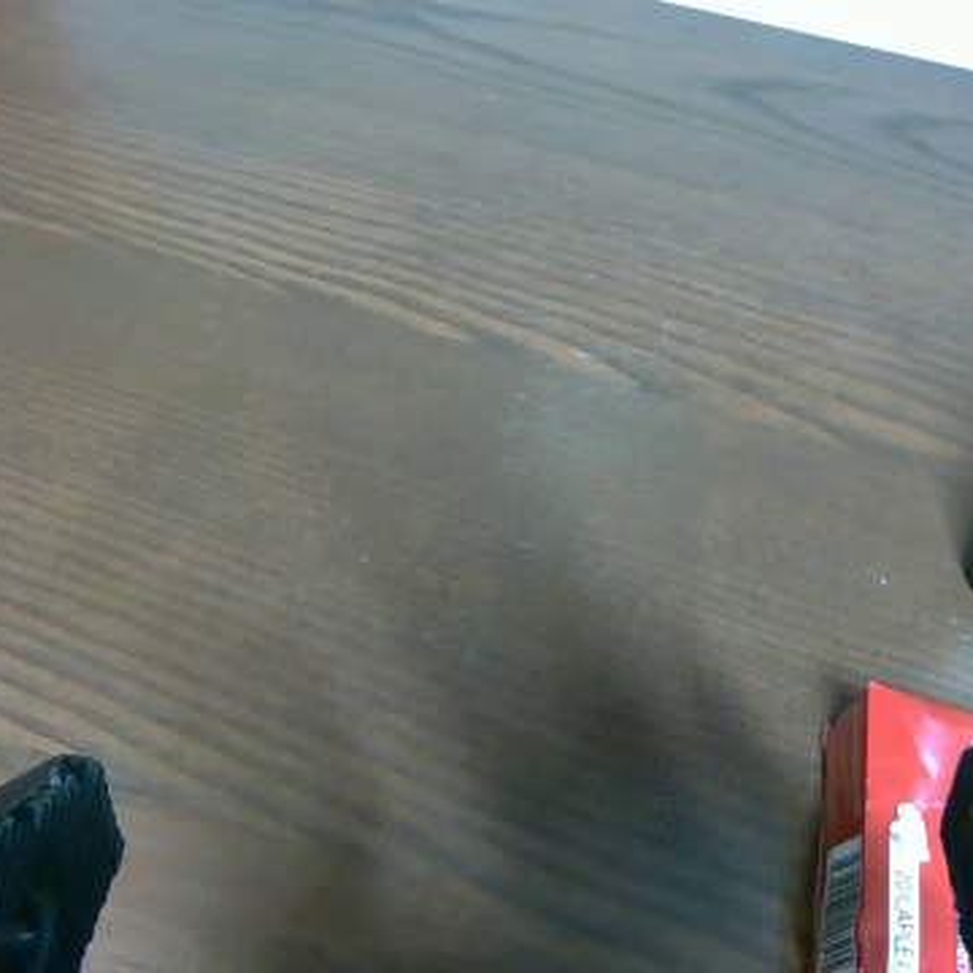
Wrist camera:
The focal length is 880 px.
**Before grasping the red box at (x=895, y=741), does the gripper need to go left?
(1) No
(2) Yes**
1

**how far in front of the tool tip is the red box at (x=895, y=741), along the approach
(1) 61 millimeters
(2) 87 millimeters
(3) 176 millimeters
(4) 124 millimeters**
2

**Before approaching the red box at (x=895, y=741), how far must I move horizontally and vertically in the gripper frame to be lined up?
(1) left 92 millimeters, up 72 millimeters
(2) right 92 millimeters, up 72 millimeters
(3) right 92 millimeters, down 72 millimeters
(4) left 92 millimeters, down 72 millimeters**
3

